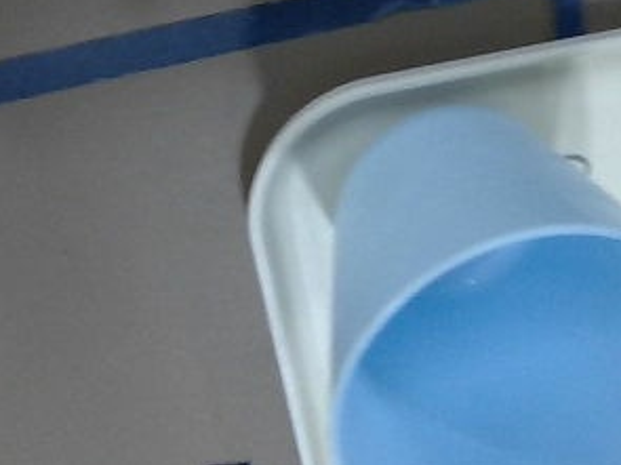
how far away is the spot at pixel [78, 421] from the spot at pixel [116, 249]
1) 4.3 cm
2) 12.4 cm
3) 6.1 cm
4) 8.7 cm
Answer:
3
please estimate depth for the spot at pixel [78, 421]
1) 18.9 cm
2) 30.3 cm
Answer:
2
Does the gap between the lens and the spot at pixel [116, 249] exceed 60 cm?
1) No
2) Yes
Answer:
1
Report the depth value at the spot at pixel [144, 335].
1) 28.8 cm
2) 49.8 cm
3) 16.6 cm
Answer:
1
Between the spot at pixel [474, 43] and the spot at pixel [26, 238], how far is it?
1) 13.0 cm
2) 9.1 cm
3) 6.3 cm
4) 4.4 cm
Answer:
1
